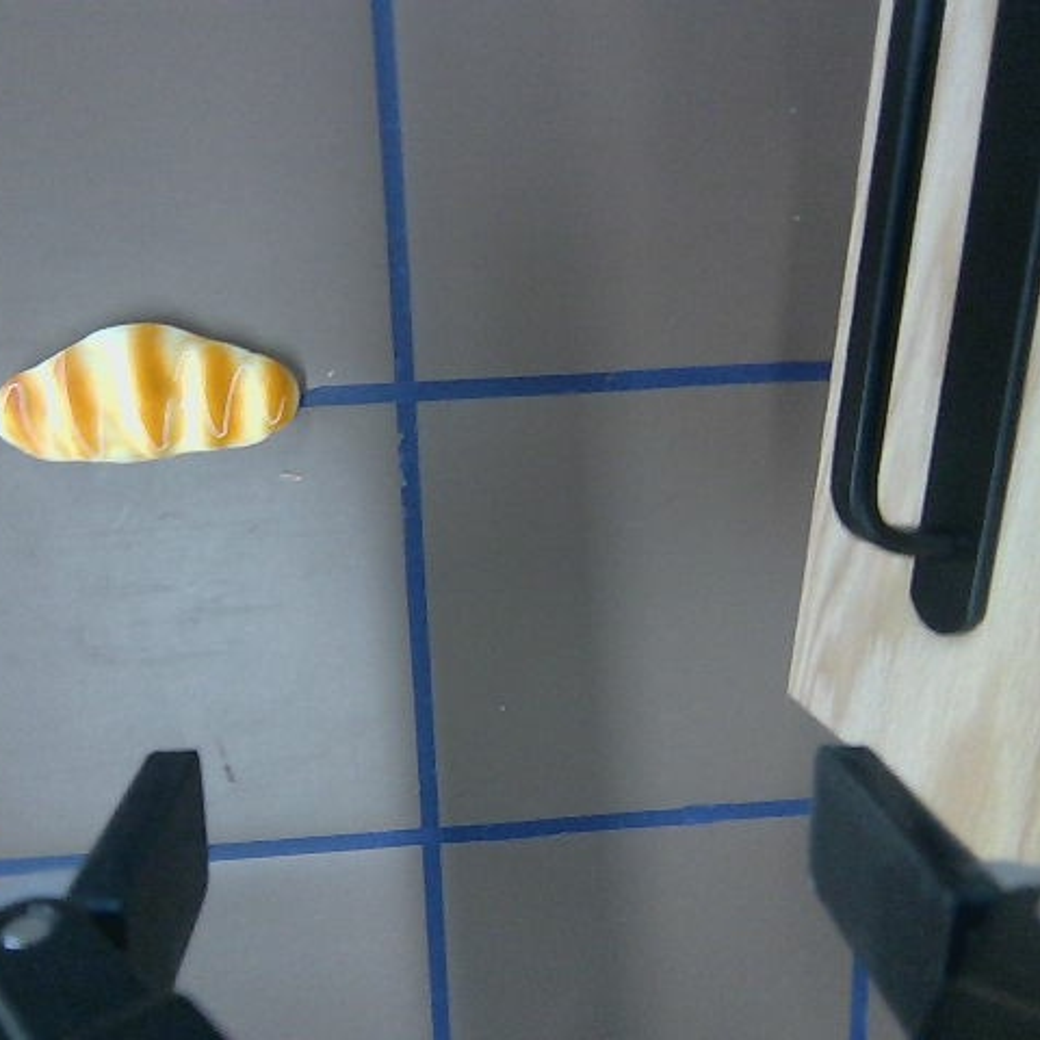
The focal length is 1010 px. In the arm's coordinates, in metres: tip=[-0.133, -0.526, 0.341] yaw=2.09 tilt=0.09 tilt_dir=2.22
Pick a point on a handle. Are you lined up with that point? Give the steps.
Handle: pixel (1036, 37)
Where the gripper would land: (414, 460)
Gap right in the picture ≈ 0.141 m
Gap up in the picture ≈ 0.132 m
Picture right, in the arm's axes = (cos(yaw), sin(yaw)) = (cos(2.09), sin(2.09)) = (-0.496, 0.868)
Picture up, in the arm's axes = (-sin(yaw), cos(yaw)) = (-0.868, -0.496)
Move = gap right × picture right + gap up × picture up = 0.141 × (-0.496, 0.868) + 0.132 × (-0.868, -0.496) = (-0.185, 0.057) m
Target = tip + move = (-0.133, -0.526) + (-0.185, 0.057) = (-0.318, -0.469) m
Distance to move = √((-0.185)² + 0.057²) = 0.194 m
Lined up (within 0.02 m)? 0.194 ≥ 0.02, so no
